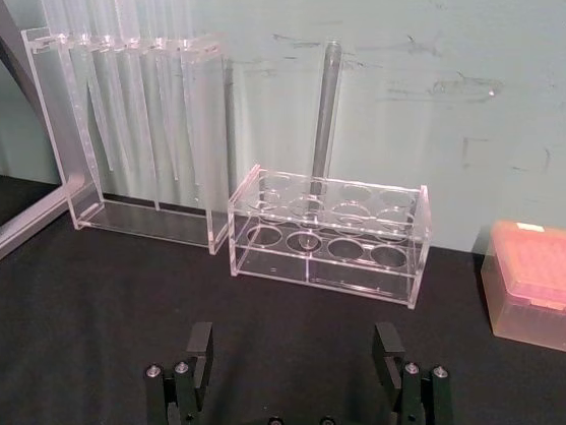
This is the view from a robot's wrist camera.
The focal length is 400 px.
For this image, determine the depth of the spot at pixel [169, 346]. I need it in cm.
Around 27.8 cm.

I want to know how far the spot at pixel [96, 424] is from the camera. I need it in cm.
Its depth is about 22.9 cm.

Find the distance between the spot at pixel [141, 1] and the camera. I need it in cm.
28.9 cm or so.

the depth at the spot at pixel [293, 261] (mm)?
I'd estimate 355 mm.

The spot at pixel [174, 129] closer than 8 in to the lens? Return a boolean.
false

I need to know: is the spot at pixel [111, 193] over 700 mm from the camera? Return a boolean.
false

